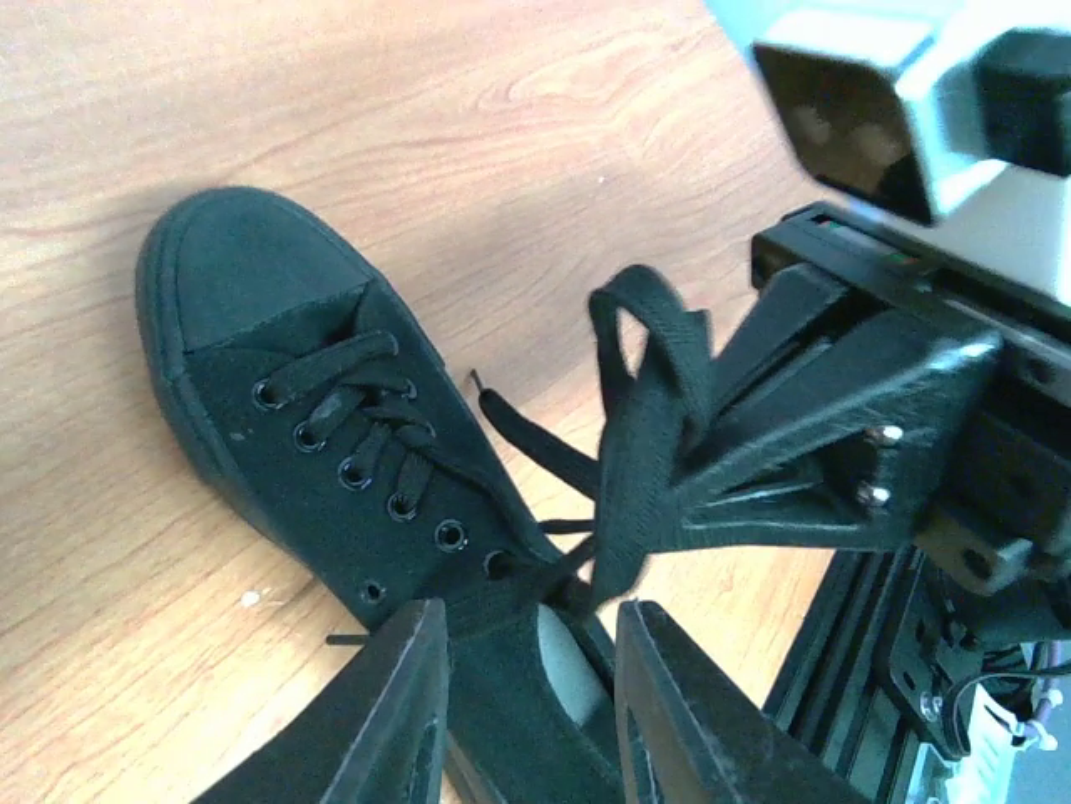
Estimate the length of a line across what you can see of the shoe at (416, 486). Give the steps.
True size ≈ 7.3 cm
Endpoints: (312, 571), (483, 433)
Size in the image = sqrt((483 - 312)^2 + (571 - 433)^2) = 220 px
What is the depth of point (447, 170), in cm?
31.6
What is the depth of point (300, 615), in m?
0.21
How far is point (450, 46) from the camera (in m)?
0.35
